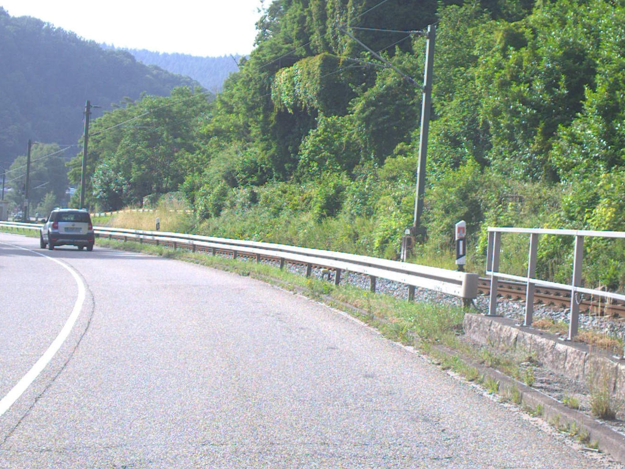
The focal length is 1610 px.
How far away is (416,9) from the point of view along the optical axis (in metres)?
76.1

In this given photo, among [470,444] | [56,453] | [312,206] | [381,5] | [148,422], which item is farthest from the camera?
[381,5]

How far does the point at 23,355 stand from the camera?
17416 millimetres

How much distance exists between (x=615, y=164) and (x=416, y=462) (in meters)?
34.4

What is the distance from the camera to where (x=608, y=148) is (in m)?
43.7

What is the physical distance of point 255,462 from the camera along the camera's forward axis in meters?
10.1

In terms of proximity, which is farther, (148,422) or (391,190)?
(391,190)

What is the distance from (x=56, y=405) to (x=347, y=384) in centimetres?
302

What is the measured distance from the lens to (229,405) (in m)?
13.2

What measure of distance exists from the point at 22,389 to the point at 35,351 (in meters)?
3.99

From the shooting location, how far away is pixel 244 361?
17.1 m

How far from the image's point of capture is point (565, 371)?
15.3 meters

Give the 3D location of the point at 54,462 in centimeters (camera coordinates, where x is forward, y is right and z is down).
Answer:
(991, -159, 140)

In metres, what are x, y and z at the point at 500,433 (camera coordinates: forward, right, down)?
(11.77, 1.37, 1.44)

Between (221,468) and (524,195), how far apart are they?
115 ft

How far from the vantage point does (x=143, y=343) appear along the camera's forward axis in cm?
1933

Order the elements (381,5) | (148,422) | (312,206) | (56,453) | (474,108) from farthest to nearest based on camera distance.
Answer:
(381,5)
(312,206)
(474,108)
(148,422)
(56,453)

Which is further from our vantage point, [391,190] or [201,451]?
[391,190]

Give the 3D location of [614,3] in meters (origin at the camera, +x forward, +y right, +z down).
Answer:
(48.30, 9.03, -6.84)

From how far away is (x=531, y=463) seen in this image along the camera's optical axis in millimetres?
10335

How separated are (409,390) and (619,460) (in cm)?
423

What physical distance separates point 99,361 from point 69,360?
0.33m

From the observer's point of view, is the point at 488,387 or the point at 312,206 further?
the point at 312,206
